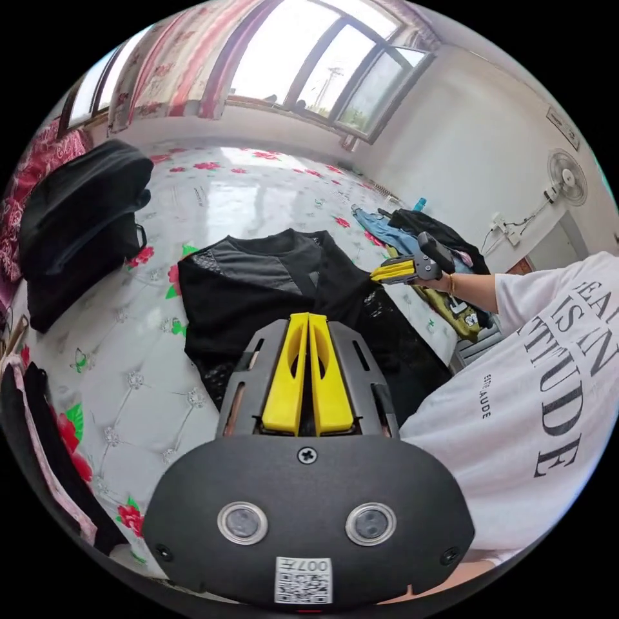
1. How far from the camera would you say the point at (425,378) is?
432 millimetres
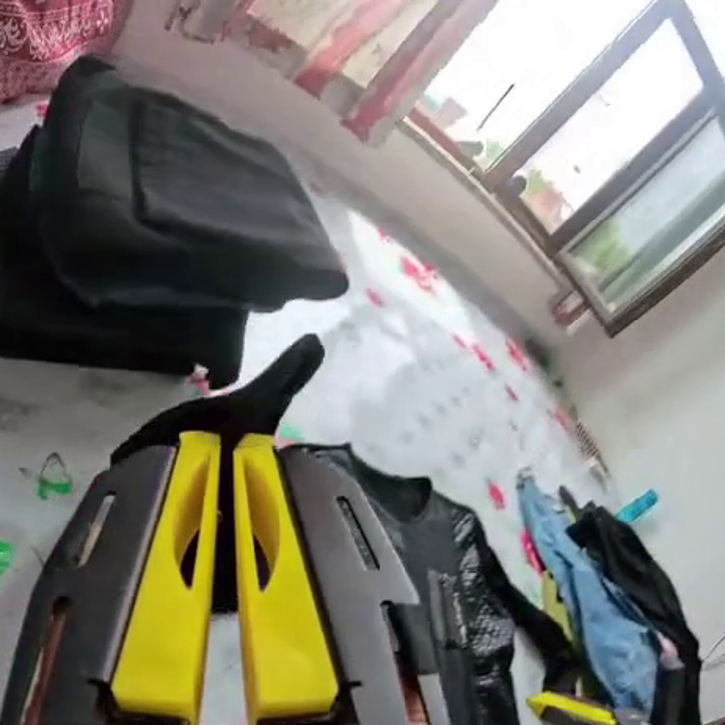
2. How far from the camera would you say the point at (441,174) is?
1830 millimetres
